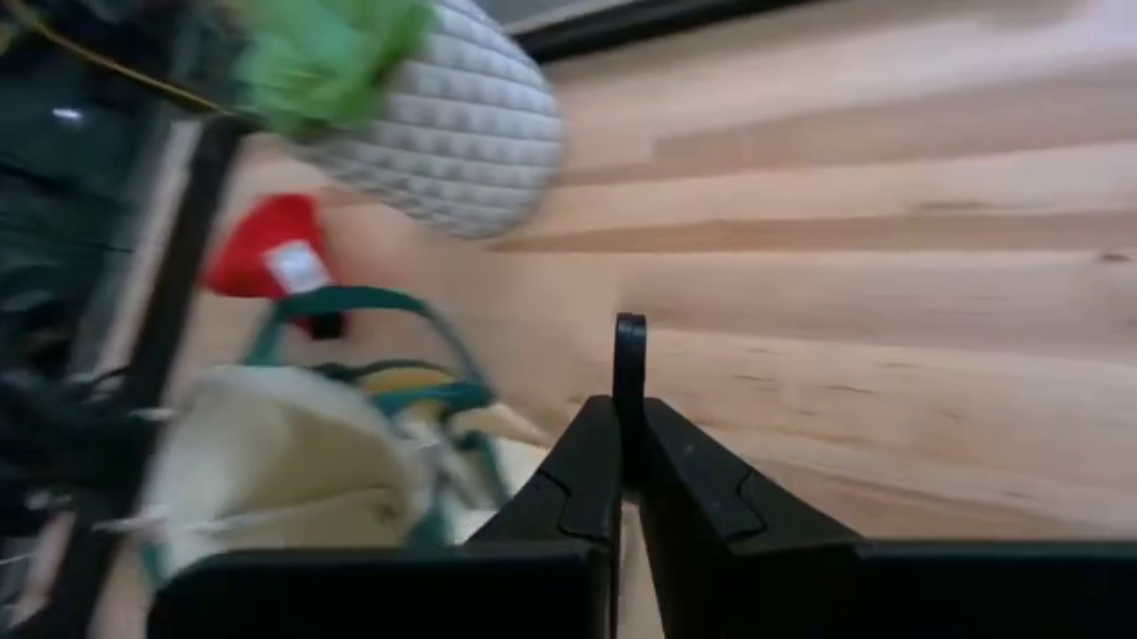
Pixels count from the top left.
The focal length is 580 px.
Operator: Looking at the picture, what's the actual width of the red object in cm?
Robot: 8.9
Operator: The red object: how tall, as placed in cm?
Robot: 6.5
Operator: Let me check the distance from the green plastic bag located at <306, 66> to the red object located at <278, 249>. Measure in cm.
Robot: 18.2
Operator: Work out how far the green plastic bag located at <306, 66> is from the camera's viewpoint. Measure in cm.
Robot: 27.4
